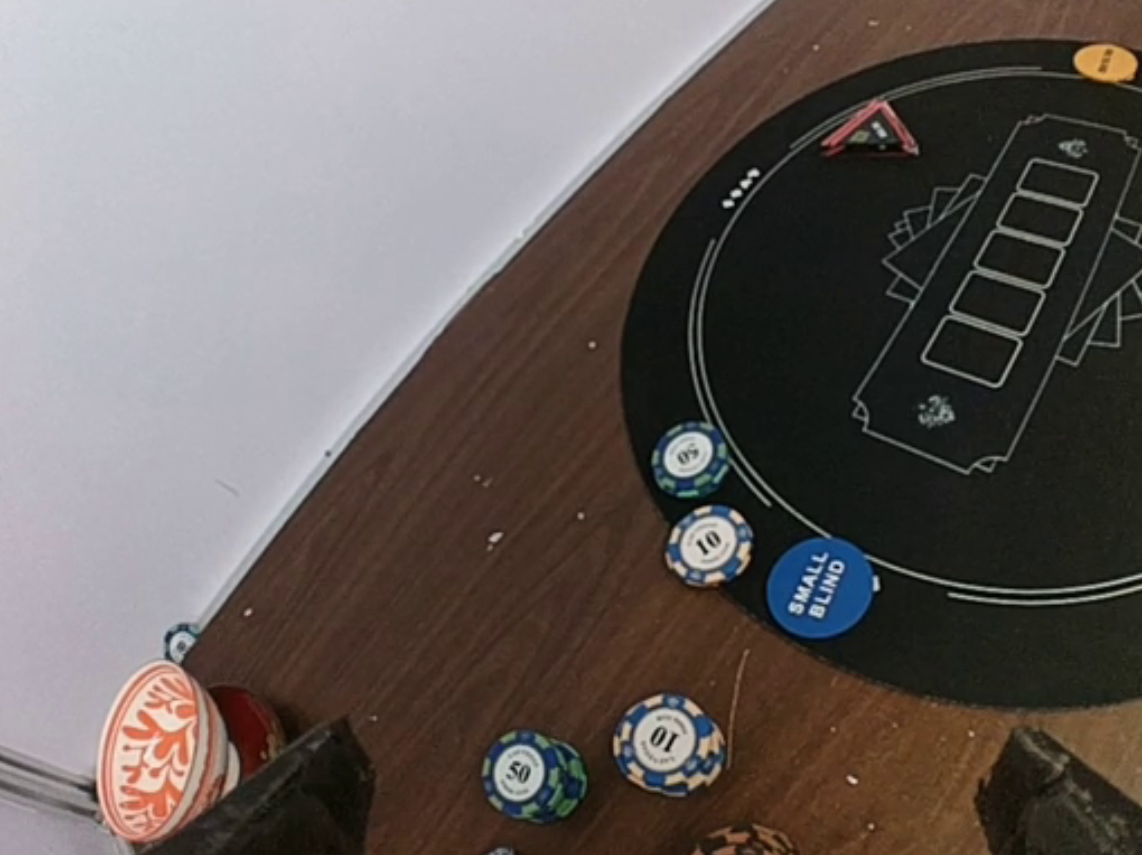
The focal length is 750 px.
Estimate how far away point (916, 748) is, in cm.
27.2
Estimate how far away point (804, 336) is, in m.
0.415
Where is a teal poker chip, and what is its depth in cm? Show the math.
Pixel: (688, 457)
Endpoints: (652, 459), (726, 459)
Apparent size = 726 − 652 = 74 px
Actual size ≈ 3.9 cm
Distance from the camera = focal length × actual size / apparent size = 750 × 3.9 / 74 = 39.5 cm
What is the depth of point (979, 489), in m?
0.325
